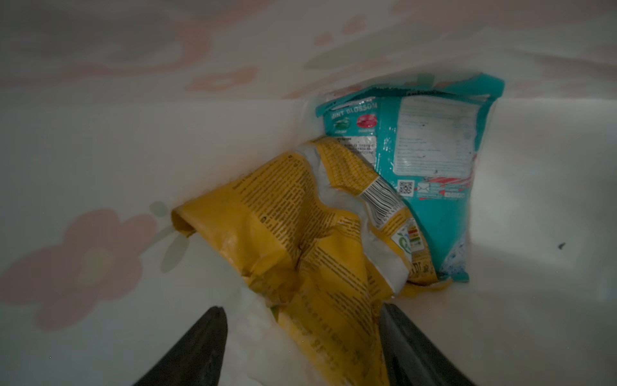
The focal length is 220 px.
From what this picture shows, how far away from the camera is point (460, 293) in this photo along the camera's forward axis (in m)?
0.175

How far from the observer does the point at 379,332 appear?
0.099 meters

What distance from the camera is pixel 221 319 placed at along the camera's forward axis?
0.292ft

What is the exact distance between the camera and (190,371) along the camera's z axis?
6.7 centimetres

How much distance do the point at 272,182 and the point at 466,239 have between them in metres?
0.178

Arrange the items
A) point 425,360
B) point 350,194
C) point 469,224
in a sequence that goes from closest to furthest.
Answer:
point 425,360, point 350,194, point 469,224

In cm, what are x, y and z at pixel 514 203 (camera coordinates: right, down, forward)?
(18.7, 1.0, 18.9)

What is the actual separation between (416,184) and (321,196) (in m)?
0.085

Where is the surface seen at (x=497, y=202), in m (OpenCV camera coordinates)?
(0.175, 0.009, 0.193)

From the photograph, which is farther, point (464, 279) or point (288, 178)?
point (464, 279)

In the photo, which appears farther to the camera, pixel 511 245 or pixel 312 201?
pixel 511 245

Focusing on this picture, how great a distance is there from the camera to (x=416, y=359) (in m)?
0.066

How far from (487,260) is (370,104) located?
155 millimetres

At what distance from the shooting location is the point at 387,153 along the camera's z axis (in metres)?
0.180

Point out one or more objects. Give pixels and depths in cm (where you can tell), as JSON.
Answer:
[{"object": "teal packet", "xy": [434, 160], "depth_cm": 17.8}, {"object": "yellow packet", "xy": [293, 226]}]

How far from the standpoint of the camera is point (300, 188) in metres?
0.140

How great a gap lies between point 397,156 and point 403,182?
0.068 feet

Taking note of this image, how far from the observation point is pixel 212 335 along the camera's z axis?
81 millimetres
